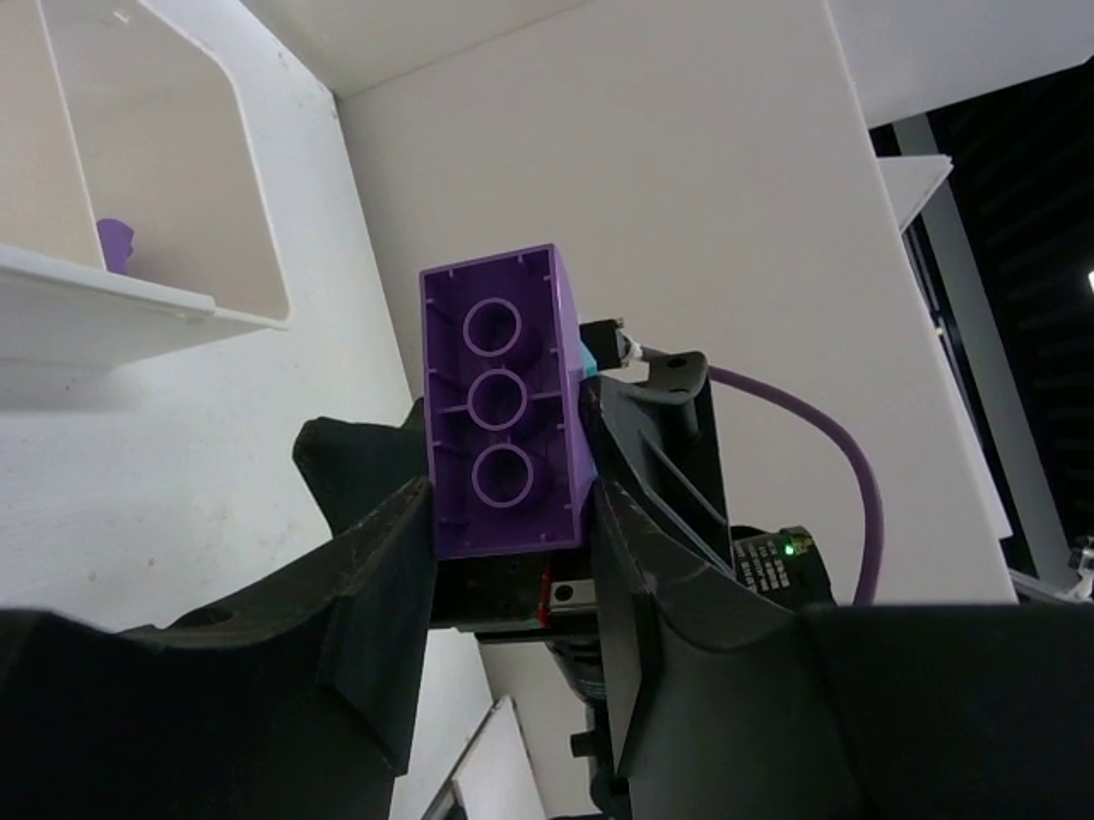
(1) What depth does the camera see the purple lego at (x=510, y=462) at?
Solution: 14.3 cm
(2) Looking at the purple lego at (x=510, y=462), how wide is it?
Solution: 3.2 cm
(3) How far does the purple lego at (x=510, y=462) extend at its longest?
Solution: 6.3 cm
